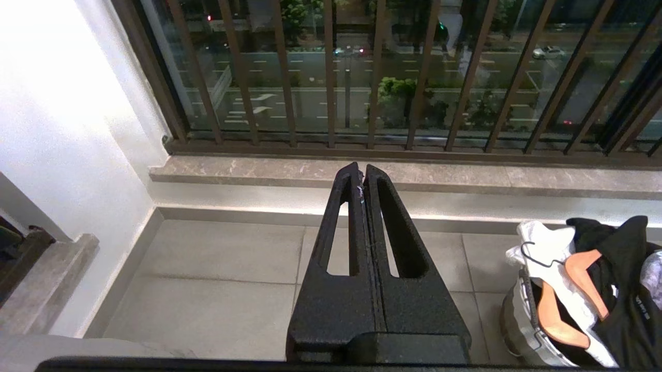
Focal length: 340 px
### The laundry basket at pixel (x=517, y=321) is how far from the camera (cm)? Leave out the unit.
81.1

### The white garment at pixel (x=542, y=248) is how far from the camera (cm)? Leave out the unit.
81.5

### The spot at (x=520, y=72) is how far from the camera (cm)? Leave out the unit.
88.8

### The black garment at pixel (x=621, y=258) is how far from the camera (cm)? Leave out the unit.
76.9

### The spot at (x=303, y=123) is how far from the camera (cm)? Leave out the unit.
108.4

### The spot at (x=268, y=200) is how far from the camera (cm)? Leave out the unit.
121.7

